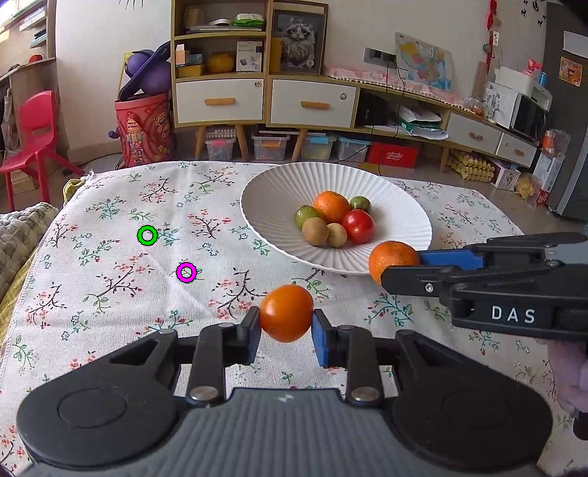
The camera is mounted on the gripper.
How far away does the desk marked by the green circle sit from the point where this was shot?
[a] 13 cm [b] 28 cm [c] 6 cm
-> b
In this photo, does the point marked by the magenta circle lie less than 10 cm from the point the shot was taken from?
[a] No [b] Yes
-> a
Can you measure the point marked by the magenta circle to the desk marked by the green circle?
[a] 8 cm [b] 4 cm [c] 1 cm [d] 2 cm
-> a
